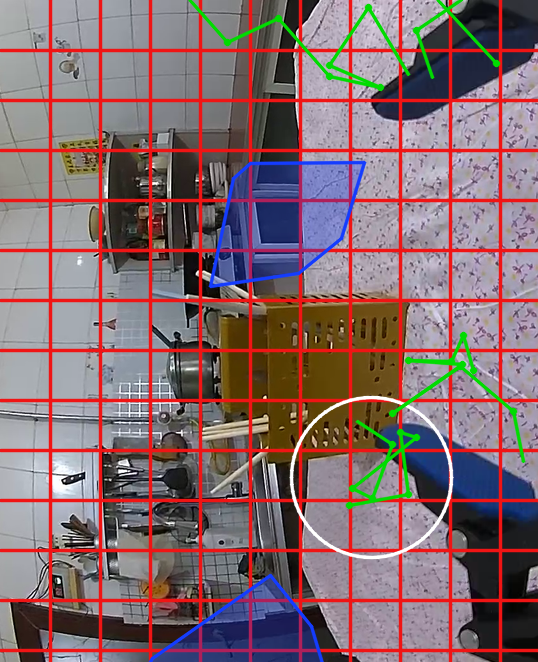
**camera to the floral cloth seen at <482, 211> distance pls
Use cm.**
Approx. 23.0 cm

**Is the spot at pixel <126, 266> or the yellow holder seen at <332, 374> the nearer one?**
The yellow holder seen at <332, 374>

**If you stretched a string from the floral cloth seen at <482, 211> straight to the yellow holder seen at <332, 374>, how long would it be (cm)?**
Approx. 19.0 cm

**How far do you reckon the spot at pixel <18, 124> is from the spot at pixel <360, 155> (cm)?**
Approx. 205.0 cm

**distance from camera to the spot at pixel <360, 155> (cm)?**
Approx. 40.2 cm

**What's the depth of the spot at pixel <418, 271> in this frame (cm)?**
Approx. 32.1 cm

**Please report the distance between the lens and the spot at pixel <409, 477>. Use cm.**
Approx. 34.3 cm

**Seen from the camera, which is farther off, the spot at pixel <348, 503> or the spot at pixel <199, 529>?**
The spot at pixel <199, 529>

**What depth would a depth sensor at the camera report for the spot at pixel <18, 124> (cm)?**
Approx. 157.2 cm

